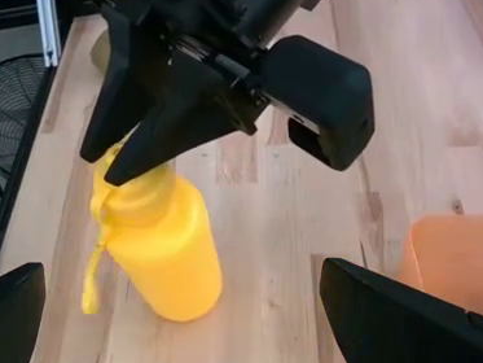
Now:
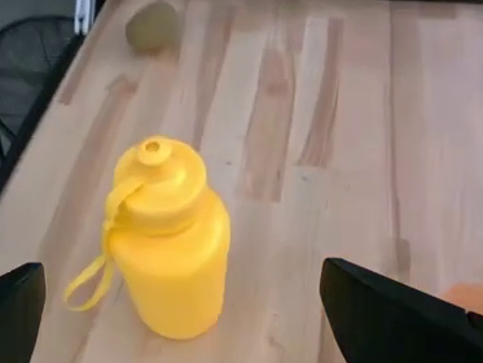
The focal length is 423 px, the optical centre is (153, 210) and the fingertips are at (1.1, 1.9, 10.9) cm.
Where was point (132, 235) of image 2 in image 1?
[120, 231]
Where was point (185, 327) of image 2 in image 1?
[191, 308]
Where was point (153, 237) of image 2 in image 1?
[137, 228]
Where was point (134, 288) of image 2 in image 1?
[136, 280]
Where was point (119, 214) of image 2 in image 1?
[104, 215]
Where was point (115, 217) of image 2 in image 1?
[101, 218]
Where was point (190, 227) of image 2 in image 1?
[167, 213]
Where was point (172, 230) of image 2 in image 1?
[152, 218]
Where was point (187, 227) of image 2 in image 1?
[164, 213]
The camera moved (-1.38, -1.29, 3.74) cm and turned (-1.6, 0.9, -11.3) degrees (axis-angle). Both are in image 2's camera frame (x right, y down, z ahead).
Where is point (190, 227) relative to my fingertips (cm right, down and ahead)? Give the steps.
In image 1: (167, 213)
Lens distortion: small
Corrected for the turn = (167, 213) rotated by (1.6, -0.9, 11.3) degrees = (161, 203)
Disparity in x = 161 - 190 = -29 px
Pixels from centre = 161 - 153 = 8 px
Depth = (focal length · move right - pixels from centre · move ahead) / disparity = (423 · (-1.38) - 8 · 3.74) / (-29) = (-583.74 - 29.92) / (-29) = -613.66 / (-29) = 21.2 cm
Right of the camera = (x - centre x) · depth / focal length = (190 - 153) · 21.2 / 423 = 1.9 cm
Down from the camera = (y - centre y) · depth / focal length = (227 - 210) · 21.2 / 423 = 0.9 cm
From the fingertips = (right, down, depth) - fingertips = (1.9, 0.9, 21.2) - (1.1, 1.9, 10.9) = (0.8, -1.0, 10.3) cm
Would closing now pinch that exact spot? no
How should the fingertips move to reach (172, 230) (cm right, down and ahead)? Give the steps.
In image 1: (152, 218)
Lens distortion: small
Corrected for the turn = (152, 218) rotated by (1.6, -0.9, 11.3) degrees = (145, 205)
Disparity in x = 145 - 172 = -27 px
Pixels from centre = 145 - 153 = -8 px
Depth = (focal length · move right - pixels from centre · move ahead) / disparity = (423 · (-1.38) - (-8) · 3.74) / (-27) = (-583.74 - (-29.92)) / (-27) = -553.82 / (-27) = 20.5 cm
Right of the camera = (x - centre x) · depth / focal length = (172 - 153) · 20.5 / 423 = 0.9 cm
Down from the camera = (y - centre y) · depth / focal length = (230 - 210) · 20.5 / 423 = 1.0 cm
From the fingertips = (right, down, depth) - fingertips = (0.9, 1.0, 20.5) - (1.1, 1.9, 10.9) = (-0.2, -0.9, 9.6) cm
Would closing now pinch that exact spot? no
